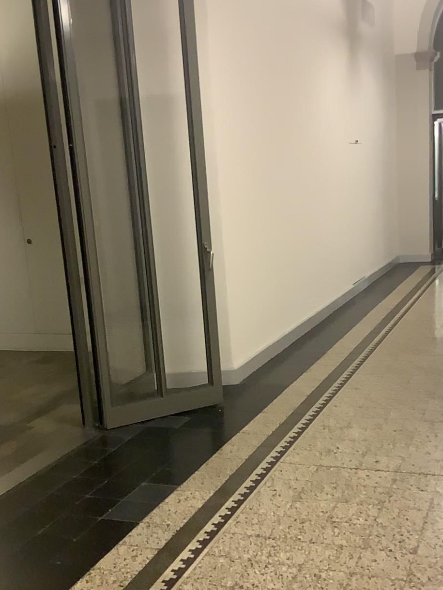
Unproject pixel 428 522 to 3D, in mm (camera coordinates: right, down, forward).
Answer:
(865, 954, 3152)

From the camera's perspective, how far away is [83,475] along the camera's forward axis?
12.9 ft

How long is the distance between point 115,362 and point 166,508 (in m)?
1.39

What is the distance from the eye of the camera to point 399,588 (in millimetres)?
2675

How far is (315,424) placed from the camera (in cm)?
449

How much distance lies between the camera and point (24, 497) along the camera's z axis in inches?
146

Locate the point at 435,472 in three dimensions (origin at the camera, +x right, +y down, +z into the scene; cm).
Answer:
(104, 86, 368)

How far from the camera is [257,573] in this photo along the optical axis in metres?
2.86

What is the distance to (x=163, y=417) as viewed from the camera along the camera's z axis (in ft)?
15.9

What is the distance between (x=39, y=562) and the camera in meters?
3.04

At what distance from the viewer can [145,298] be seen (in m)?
4.78

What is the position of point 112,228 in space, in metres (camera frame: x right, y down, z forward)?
(-0.66, -0.40, 4.70)

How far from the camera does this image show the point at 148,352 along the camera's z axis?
4819 mm
